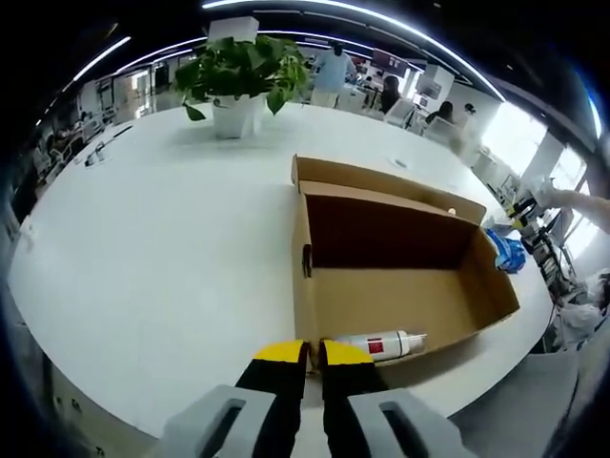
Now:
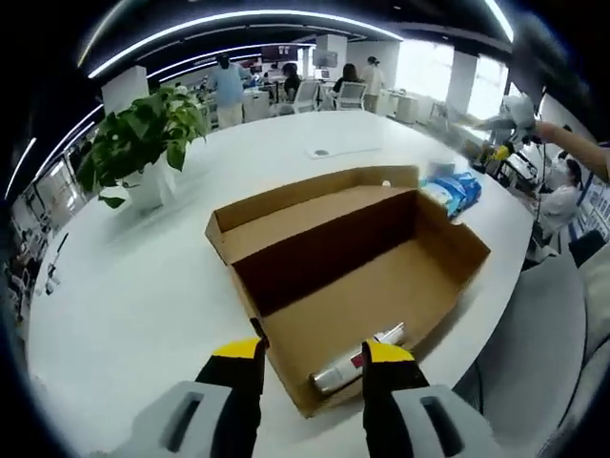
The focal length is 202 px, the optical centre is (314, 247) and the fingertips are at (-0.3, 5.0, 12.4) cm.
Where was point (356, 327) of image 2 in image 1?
[382, 316]
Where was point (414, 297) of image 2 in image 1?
[439, 317]
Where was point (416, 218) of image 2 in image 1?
[466, 252]
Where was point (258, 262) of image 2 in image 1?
[326, 209]
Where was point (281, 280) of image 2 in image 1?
[336, 239]
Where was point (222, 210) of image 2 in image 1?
[302, 159]
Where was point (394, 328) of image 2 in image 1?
[417, 335]
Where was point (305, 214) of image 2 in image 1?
[377, 196]
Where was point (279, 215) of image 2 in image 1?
[351, 189]
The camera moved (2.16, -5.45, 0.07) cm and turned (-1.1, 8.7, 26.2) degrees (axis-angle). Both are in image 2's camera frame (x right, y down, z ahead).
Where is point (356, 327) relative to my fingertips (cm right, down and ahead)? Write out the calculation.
Same point in image 1: (382, 316)
Lens distortion: too large to triangulate
Depth ≈ 22.9 cm
Right of the camera ≈ 5.1 cm
Down from the camera ≈ 9.8 cm
From the fingertips = (right, down, depth) − fingertips = (5.1, 9.8, 22.9) − (-0.3, 5.0, 12.4) = (5.4, 4.8, 10.5) cm
Between the fingers? no
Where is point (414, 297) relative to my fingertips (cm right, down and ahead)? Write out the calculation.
Same point in image 1: (439, 317)
Lens distortion: too large to triangulate
Depth ≈ 25.4 cm
Right of the camera ≈ 14.1 cm
Down from the camera ≈ 7.0 cm
From the fingertips = (right, down, depth) − fingertips = (14.1, 7.0, 25.4) − (-0.3, 5.0, 12.4) = (14.4, 2.0, 13.0) cm
Between the fingers? no
